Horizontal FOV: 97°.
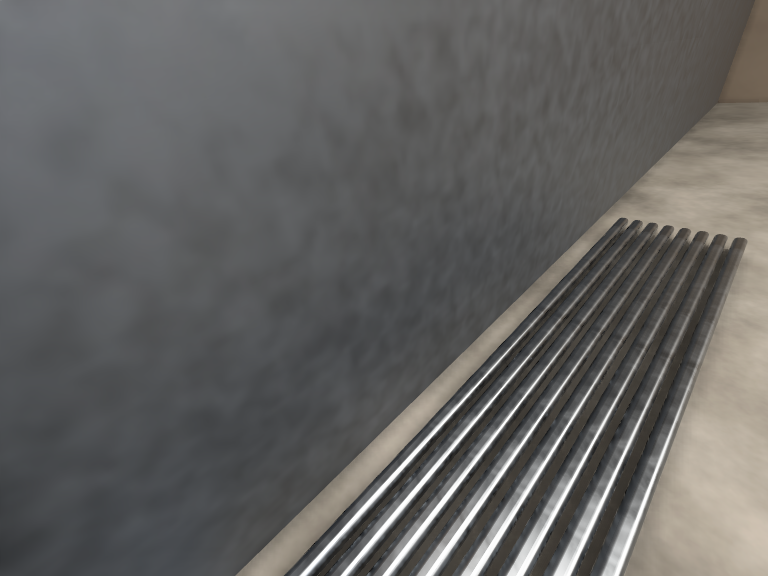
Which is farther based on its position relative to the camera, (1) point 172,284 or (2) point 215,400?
(2) point 215,400

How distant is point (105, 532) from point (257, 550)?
332 millimetres

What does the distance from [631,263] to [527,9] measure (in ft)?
3.16

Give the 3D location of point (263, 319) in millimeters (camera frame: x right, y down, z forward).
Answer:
(-186, 49, 527)

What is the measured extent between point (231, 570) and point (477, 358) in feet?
2.54

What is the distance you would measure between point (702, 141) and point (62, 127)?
338.2cm

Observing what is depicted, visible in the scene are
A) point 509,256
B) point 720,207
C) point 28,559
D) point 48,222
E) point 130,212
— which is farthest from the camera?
point 720,207

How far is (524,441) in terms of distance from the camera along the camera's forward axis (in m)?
0.76

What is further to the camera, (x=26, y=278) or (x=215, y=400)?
(x=215, y=400)

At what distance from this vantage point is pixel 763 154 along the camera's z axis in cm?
205.2

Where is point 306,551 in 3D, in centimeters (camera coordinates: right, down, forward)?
(-14.7, 49.9, 64.6)

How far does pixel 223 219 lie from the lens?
43.7cm

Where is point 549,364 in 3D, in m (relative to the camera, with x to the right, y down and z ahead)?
(0.446, 0.206, 0.921)

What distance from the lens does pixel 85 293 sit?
36.3 centimetres

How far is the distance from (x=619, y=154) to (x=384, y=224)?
1.49m

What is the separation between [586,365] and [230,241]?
979mm

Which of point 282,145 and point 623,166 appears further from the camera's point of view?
point 623,166

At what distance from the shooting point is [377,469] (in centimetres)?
80.9

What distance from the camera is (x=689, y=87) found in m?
2.13

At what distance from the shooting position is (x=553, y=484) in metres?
0.68

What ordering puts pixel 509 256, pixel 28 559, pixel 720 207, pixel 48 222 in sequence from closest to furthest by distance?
1. pixel 48 222
2. pixel 28 559
3. pixel 509 256
4. pixel 720 207

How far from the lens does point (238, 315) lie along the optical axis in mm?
495

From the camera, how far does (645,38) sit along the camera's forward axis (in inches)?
50.97
